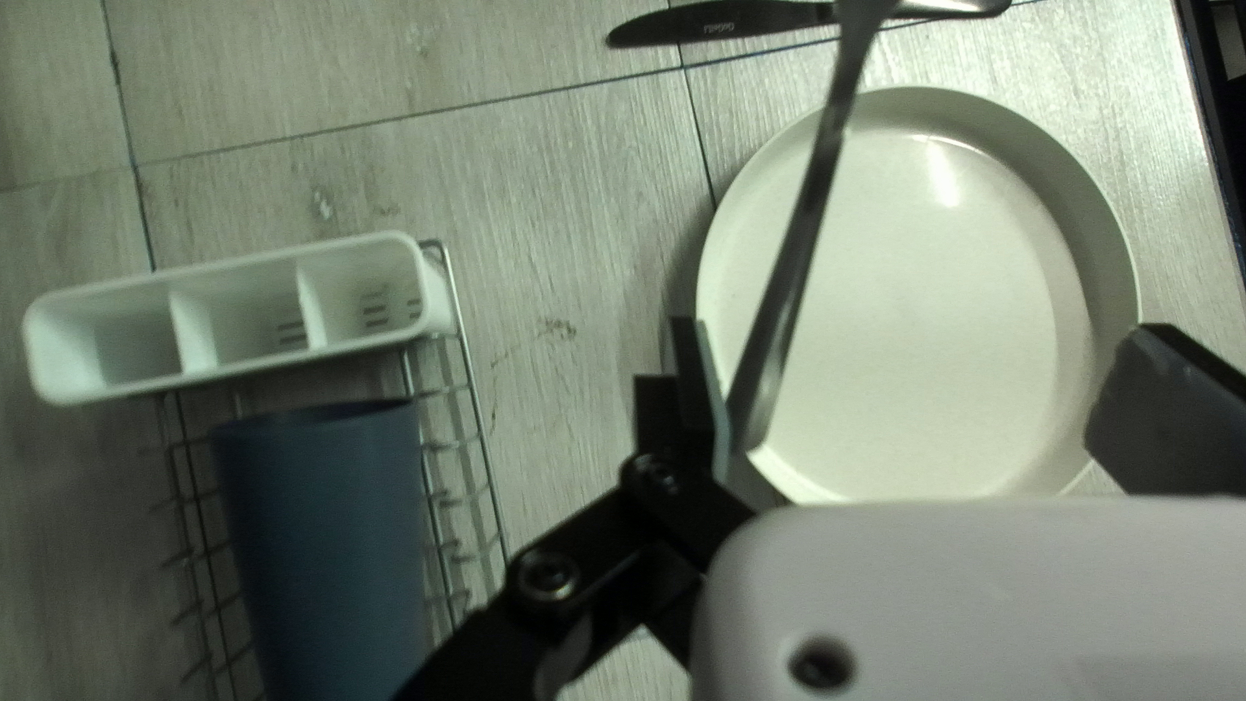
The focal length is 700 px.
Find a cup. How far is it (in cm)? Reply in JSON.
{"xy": [318, 544], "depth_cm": 28.7}
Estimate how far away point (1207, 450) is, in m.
0.121
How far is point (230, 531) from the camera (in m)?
0.288
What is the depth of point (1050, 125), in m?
0.419
